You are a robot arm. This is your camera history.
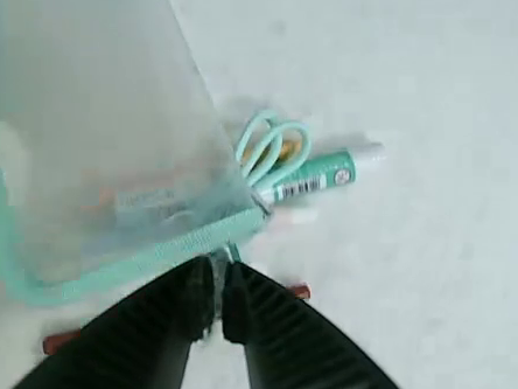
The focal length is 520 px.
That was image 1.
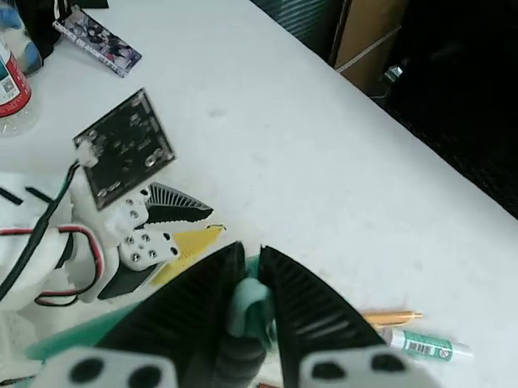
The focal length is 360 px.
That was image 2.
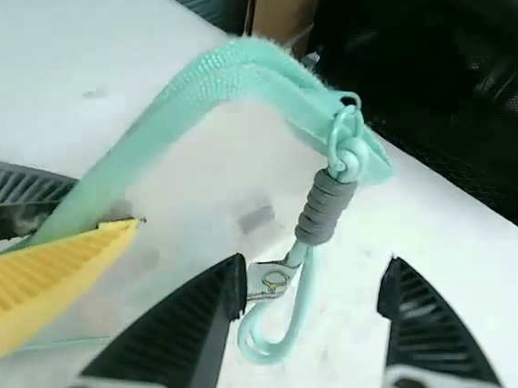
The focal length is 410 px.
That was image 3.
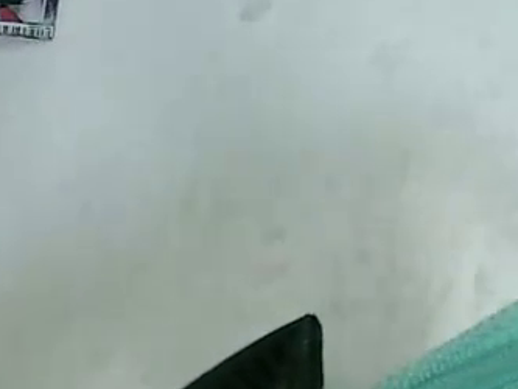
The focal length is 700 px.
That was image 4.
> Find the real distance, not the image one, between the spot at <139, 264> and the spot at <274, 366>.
30.2cm
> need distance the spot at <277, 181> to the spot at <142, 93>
10.9cm
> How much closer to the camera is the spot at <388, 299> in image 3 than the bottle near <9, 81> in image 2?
26.3cm
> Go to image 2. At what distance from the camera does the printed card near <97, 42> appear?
49.5cm
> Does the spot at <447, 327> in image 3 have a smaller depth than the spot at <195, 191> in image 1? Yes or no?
Yes
